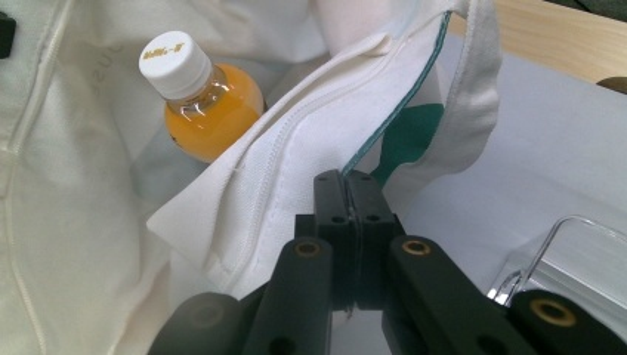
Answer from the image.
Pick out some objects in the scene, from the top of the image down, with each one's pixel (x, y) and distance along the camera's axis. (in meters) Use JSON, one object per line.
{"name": "orange juice bottle", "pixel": [209, 107], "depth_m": 0.169}
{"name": "clear plastic container", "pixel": [581, 259], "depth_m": 0.220}

